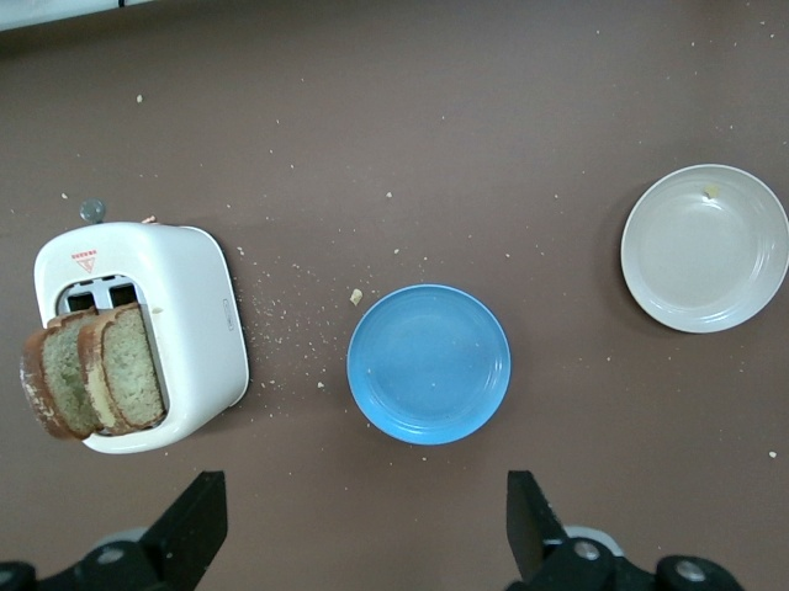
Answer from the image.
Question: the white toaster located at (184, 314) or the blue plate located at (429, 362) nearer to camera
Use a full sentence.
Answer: Of the white toaster located at (184, 314) and the blue plate located at (429, 362), the one in front from the camera's view is the white toaster.

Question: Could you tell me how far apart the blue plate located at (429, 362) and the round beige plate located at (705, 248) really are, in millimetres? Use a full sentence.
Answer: As the crow flies, the blue plate located at (429, 362) to the round beige plate located at (705, 248) is 357 millimetres.

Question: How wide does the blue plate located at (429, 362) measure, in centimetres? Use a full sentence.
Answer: In reality, the blue plate located at (429, 362) is 19.8 centimetres wide.

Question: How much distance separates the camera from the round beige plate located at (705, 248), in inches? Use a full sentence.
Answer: The round beige plate located at (705, 248) has a depth from the camera of 22.2 inches.

